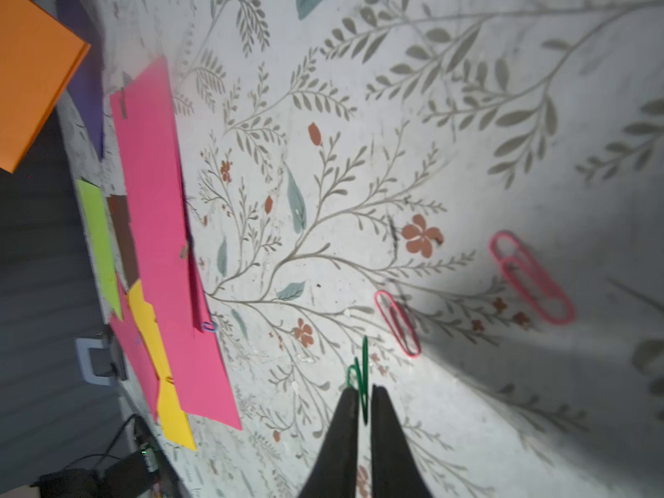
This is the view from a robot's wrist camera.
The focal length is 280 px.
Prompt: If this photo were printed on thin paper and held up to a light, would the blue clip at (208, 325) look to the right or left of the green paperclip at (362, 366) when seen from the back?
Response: right

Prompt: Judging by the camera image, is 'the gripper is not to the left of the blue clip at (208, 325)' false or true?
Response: true

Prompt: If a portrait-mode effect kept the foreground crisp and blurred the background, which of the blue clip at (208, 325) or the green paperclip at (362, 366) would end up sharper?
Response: the green paperclip

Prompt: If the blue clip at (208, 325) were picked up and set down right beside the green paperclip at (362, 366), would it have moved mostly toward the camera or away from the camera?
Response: toward the camera

